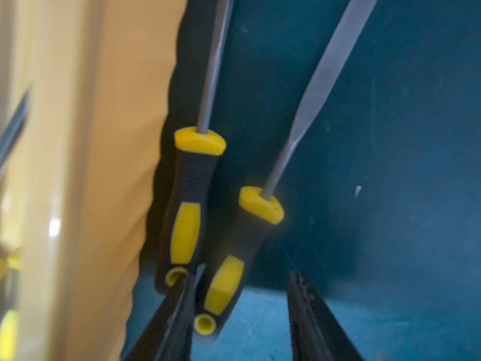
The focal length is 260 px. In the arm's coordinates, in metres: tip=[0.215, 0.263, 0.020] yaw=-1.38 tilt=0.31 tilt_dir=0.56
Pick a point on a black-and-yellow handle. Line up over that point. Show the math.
Black-and-yellow handle: at (201, 149)
Where the gripper would land: (230, 294)
Error right in the picture ~ -0.011 m
Error up in the picture ~ 0.050 m
Picture right, in the arm's axes = (cos(yaw), sin(yaw)) = (cos(-1.38), sin(-1.38)) = (0.190, -0.982)
Picture up, in the arm's axes = (-sin(yaw), cos(yaw)) = (0.982, 0.190)
Move = error right * picture right + error up * picture up = -0.011 * (0.190, -0.982) + 0.050 * (0.982, 0.190) = (0.047, 0.020) m
Goal = tip + move = (0.215, 0.263) + (0.047, 0.020) = (0.262, 0.283) m
Length of the move = sqrt(0.047**2 + 0.020**2) = 0.051 m
Lined up to begin with (within 0.02 m)? 0.051 >= 0.02, so no
